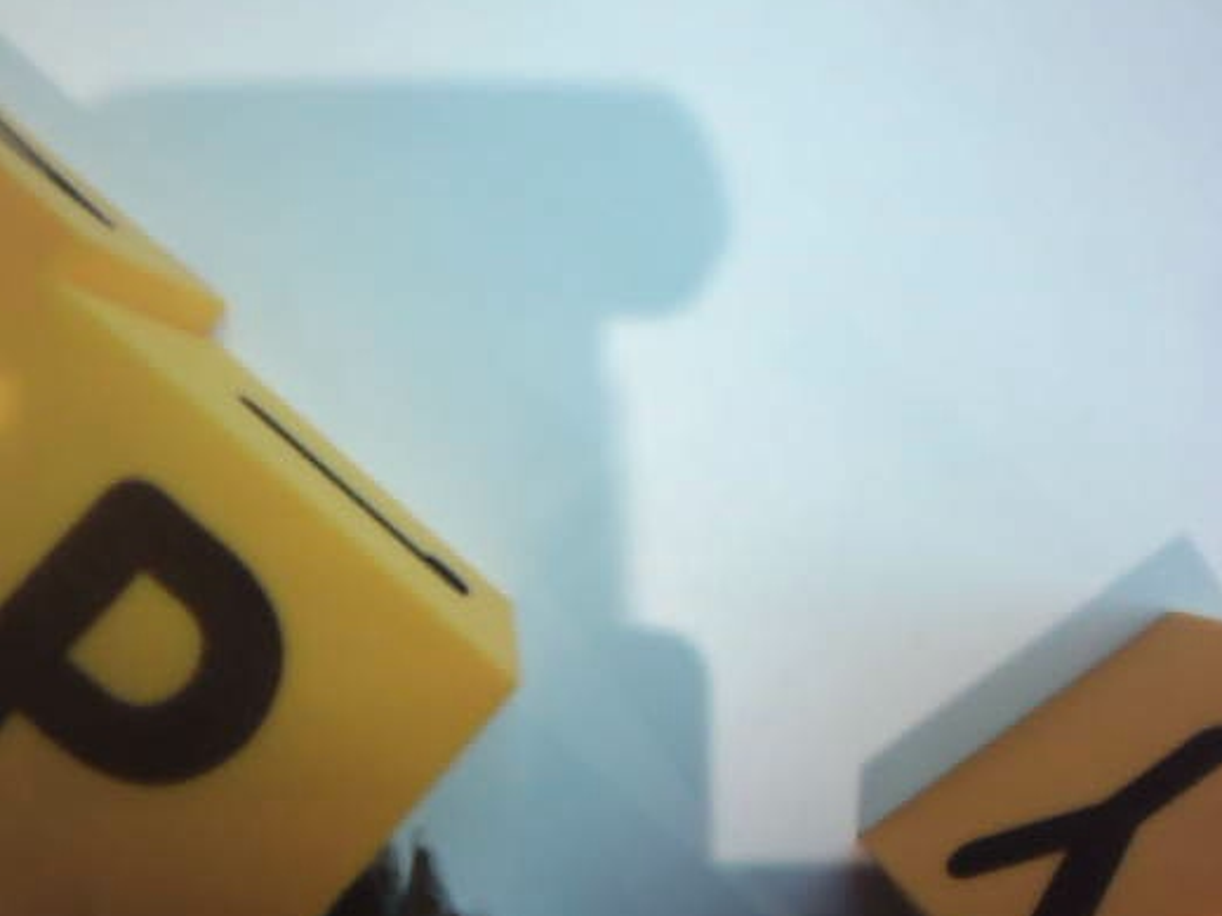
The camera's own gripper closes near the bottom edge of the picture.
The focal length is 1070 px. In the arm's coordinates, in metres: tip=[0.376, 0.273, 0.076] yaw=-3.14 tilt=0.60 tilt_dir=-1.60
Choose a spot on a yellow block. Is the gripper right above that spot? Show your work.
Yellow block: at (1070, 863)
Where the gripper would land: (427, 768)
Offset right in the image ≈ 0.065 m
Offset up in the image ≈ 0.000 m
Image right, in the arm's axes = (cos(yaw), sin(yaw)) = (cos(-3.14), sin(-3.14)) = (-1.000, -0.002)
Image up, in the arm's axes = (-sin(yaw), cos(yaw)) = (0.002, -1.000)
Move = offset right · image right + offset up · image up = 0.065 · (-1.000, -0.002) + 0.000 · (0.002, -1.000) = (-0.065, 0.000) m
Target = tip + move = (0.376, 0.273) + (-0.065, 0.000) = (0.311, 0.273) m
Length of the move = √((-0.065)² + 0.000²) = 0.065 m
Lined up (within 0.02 m)? 0.065 ≥ 0.02, so no
